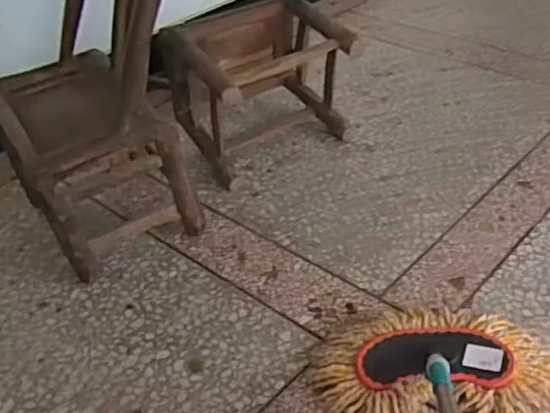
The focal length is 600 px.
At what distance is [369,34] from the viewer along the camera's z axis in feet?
7.368

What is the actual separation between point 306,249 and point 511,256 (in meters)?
0.431

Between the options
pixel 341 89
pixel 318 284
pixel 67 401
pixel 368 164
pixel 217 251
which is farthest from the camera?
pixel 341 89

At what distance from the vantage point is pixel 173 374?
41.65 inches

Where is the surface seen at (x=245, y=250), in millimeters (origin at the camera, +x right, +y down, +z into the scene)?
(-61, 98, 1313)

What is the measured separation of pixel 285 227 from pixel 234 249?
0.415ft

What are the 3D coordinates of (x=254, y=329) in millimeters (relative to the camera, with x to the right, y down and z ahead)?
(-37, 232, 1111)

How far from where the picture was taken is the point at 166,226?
1.399 meters

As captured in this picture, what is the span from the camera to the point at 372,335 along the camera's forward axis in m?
1.003

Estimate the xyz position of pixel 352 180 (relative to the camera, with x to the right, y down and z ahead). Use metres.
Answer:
(0.193, -0.061, 1.473)

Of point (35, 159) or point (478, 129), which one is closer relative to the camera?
point (35, 159)

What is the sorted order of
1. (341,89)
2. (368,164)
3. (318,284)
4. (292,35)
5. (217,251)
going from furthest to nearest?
(341,89)
(292,35)
(368,164)
(217,251)
(318,284)

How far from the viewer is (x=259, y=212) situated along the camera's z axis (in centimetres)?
141.2

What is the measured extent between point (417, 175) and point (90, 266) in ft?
2.532

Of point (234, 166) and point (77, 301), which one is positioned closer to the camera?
point (77, 301)

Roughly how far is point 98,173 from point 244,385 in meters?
0.483

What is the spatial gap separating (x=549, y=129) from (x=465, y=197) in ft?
1.324

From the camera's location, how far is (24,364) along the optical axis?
1.150m

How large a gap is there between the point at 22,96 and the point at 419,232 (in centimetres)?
88.8

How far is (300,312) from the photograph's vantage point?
3.710ft

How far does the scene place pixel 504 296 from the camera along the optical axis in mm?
1089

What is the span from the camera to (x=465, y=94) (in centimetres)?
177.4

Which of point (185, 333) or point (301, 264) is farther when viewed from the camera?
point (301, 264)
